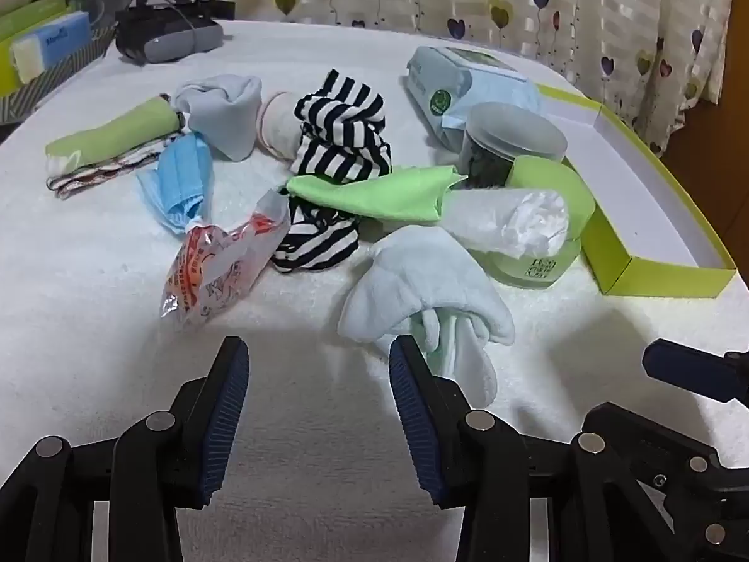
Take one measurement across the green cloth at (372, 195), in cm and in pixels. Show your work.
Real size ~ 7.1 cm
Opposite edges: (297, 197), (445, 195)
Apparent size = sqrt((445 - 297)**2 + (197 - 195)**2) = 148 px
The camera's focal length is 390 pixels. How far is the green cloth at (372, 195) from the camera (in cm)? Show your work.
Distance = focal length * real size / apparent size = 390 * 7.1 / 148 = 18.7 cm
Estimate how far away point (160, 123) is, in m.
0.256
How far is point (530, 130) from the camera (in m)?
0.213
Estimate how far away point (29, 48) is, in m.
0.377
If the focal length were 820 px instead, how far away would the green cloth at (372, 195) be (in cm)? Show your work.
Distance = focal length * real size / apparent size = 820 * 7.1 / 148 = 39.3 cm
